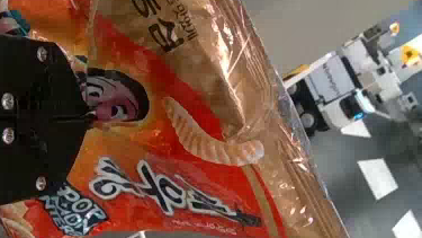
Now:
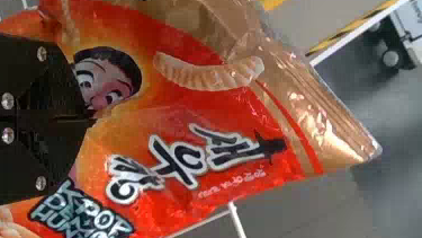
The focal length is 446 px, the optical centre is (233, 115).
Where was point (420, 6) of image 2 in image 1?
[331, 72]
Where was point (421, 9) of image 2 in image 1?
[333, 75]
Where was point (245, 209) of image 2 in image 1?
out of view
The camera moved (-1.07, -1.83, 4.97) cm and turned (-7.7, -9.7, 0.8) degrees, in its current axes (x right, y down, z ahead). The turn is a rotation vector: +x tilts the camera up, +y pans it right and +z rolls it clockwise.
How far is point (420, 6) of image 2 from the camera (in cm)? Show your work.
In image 1: (331, 72)
Lens distortion: small
Without the rotation = (331, 72) rotated by (7.7, 9.7, -0.8) degrees = (416, 4)
Disparity in x = 416 − 420 = -4 px, too small to triangulate
Depth by eye ≈ 379.0 cm
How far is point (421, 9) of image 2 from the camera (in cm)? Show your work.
In image 1: (333, 75)
Lens distortion: small
Without the rotation = (333, 75) rotated by (7.7, 9.7, -0.8) degrees = (419, 7)
Disparity in x = 419 − 421 = -2 px, too small to triangulate
Depth by eye ≈ 378.1 cm
